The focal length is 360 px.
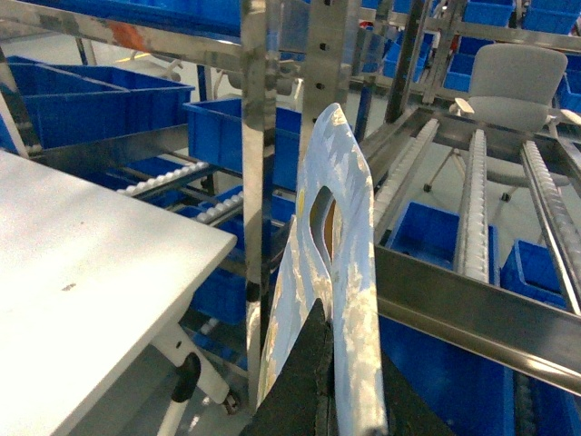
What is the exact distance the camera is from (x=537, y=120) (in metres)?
1.542

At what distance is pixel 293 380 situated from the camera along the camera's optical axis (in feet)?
0.225

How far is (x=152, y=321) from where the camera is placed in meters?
0.522

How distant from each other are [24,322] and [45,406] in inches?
5.93

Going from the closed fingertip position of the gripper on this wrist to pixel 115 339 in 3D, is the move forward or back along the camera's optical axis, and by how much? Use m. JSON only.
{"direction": "forward", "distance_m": 0.391}

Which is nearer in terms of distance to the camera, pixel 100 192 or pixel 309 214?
pixel 309 214

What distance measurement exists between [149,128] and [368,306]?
1371 millimetres

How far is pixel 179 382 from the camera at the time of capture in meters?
0.823

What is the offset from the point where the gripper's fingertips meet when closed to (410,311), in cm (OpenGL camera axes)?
(14.3, -8.9, -38.3)

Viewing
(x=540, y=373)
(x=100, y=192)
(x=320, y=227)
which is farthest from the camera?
(x=100, y=192)

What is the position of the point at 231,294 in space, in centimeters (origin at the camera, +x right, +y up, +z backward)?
(-18.4, -19.4, -104.1)

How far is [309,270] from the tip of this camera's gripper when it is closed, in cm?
2.2

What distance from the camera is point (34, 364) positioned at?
1.505 feet

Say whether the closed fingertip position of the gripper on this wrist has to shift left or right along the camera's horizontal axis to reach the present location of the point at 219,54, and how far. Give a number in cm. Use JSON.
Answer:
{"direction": "left", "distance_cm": 11.4}

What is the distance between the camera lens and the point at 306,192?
0.449 feet

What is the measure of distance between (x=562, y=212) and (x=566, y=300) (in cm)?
28.9

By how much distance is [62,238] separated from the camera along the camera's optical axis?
2.156ft

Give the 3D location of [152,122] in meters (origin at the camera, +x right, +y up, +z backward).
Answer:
(-0.511, 0.373, -1.285)

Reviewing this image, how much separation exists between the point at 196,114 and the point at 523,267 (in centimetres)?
110.9

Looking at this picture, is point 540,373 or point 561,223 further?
point 561,223

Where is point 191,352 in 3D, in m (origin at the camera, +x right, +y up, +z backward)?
(-0.238, -0.285, -0.821)

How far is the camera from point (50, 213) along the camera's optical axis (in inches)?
28.18

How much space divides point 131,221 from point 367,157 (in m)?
0.505

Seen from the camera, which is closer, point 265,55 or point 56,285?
point 265,55

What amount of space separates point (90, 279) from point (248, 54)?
420mm

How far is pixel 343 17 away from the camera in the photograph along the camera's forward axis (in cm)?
43.2

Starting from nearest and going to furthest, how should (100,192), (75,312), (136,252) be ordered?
(75,312)
(136,252)
(100,192)
